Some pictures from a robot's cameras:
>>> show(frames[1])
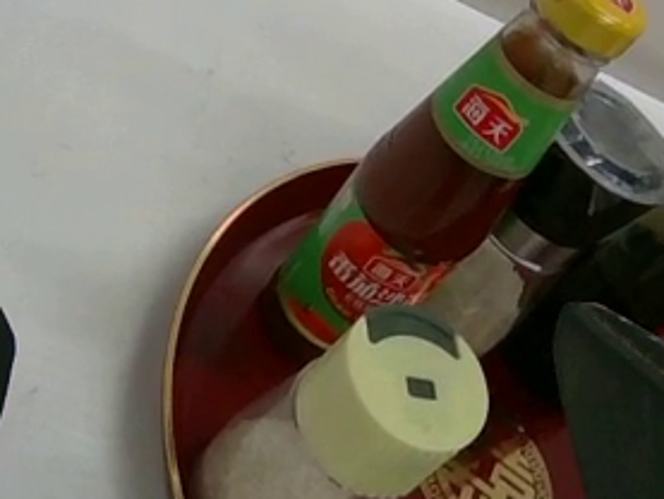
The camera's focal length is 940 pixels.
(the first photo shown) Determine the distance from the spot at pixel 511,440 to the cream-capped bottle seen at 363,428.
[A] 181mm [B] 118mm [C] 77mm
A
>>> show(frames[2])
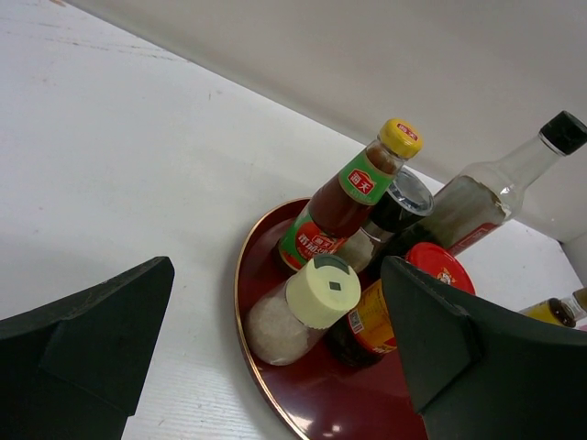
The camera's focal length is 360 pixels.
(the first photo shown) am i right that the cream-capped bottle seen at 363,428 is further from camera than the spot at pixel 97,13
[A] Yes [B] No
B
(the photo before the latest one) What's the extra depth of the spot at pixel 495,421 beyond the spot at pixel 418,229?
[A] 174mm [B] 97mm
B
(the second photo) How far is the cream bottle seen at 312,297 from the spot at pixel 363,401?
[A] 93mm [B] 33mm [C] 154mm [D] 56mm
C
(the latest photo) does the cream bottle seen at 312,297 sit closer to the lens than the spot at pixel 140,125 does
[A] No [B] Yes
B
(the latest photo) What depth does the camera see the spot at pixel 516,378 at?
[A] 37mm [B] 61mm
B
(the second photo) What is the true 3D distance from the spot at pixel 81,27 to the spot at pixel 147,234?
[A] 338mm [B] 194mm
A
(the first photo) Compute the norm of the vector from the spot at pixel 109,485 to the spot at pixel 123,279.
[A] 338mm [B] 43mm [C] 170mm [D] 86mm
D
